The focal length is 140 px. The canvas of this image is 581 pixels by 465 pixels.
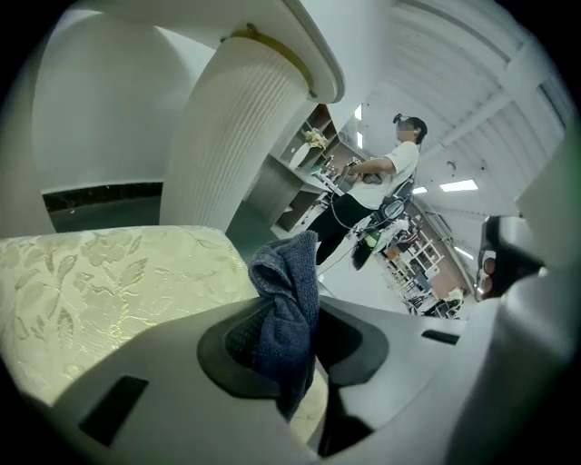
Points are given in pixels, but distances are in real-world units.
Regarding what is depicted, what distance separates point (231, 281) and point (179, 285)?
4.7 centimetres

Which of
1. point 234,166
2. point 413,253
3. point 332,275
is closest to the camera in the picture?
point 234,166

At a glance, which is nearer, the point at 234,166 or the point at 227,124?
the point at 227,124

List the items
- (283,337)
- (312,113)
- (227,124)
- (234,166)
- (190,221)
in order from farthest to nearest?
(312,113) > (190,221) > (234,166) > (227,124) > (283,337)

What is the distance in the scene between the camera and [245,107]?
0.226 metres

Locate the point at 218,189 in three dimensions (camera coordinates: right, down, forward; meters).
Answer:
(-0.200, -0.116, 0.351)

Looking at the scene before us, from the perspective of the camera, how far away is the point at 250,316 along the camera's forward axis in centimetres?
7.0

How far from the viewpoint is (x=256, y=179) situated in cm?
111.6

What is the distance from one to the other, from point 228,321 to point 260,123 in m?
0.370

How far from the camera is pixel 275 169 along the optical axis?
1005mm

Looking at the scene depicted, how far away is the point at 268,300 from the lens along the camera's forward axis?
0.089 m

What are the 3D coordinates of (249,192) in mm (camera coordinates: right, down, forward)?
(-361, -346, 1175)

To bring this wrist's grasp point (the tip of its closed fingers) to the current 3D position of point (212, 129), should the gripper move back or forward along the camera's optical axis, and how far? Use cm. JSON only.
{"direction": "forward", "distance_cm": 12.6}

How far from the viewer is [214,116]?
0.219m

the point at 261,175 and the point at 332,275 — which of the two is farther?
the point at 332,275

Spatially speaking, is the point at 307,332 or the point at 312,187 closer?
the point at 307,332

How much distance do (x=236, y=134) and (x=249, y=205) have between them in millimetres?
877

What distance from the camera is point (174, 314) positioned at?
71 millimetres

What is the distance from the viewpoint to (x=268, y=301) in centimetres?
8.7

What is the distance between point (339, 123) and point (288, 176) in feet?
3.996

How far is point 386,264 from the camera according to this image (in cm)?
405.6

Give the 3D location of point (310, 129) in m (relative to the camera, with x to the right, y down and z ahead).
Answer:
(0.160, -0.793, 0.923)

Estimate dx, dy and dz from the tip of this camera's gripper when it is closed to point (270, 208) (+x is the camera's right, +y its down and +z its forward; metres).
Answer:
(-0.159, -0.235, 0.987)

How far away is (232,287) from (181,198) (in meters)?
0.354

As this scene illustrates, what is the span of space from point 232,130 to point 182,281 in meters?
0.312

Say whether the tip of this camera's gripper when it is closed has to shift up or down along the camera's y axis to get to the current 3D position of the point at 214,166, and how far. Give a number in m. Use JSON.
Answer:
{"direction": "up", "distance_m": 0.212}

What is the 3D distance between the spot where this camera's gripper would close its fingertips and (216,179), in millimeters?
349
